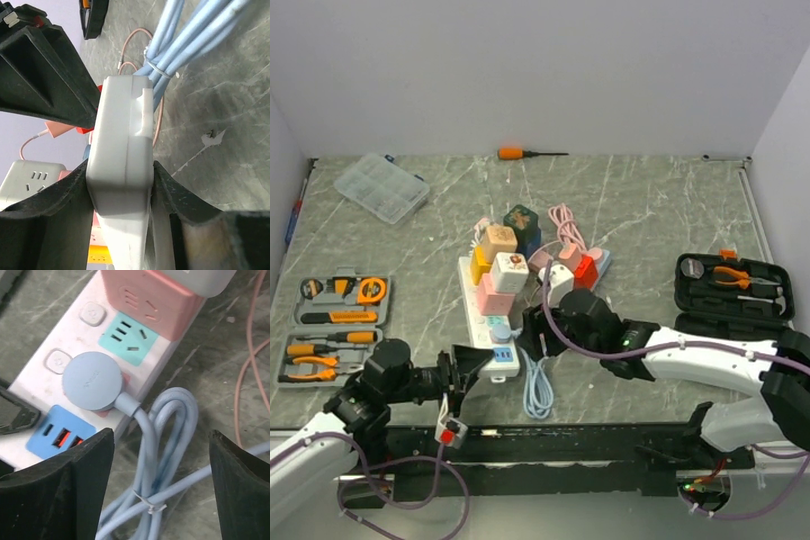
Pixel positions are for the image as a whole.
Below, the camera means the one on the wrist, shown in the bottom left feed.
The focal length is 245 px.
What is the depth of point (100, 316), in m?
0.17
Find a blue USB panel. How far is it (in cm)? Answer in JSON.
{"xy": [61, 437], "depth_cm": 15.7}
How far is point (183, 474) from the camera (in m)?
0.23
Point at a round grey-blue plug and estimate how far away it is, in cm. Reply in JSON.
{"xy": [92, 380], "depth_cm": 14.9}
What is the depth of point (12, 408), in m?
0.15
